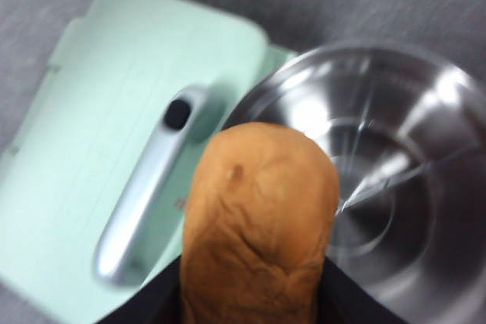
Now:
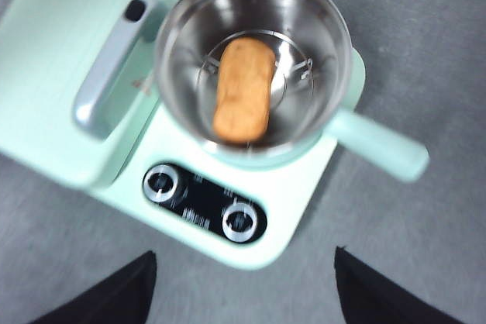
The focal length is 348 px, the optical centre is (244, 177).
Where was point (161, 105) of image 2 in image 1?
hidden
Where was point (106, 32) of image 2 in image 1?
[143, 131]
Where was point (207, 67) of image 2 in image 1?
hidden
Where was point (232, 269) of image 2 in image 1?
out of view
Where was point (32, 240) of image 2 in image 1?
out of view
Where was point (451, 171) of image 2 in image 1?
out of view
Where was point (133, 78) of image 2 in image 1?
[177, 196]
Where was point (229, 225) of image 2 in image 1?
out of view
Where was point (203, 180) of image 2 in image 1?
out of view
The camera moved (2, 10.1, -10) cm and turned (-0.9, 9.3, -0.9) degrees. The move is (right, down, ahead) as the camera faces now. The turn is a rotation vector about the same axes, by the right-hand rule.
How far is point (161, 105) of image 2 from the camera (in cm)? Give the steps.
Match in image 1: hidden, so can't triangulate
Depth by eye ≈ 36.1 cm
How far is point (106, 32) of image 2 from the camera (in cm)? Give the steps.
Match in image 1: (143, 131)
Lens distortion: small
Corrected for the turn = (143, 131) rotated by (0.9, -9.3, 0.9) degrees = (79, 120)
Shift in y = 120 - 32 = 88 px
Pixels from centre = 120 - 177 = -57 px
Depth = (focal length * move down - pixels from centre * move ahead) / shift = (348 * 10.1 - (-57) * (-10)) / 88 = (3514.8 - 570) / 88 = 2944.8 / 88 = 33.5 cm
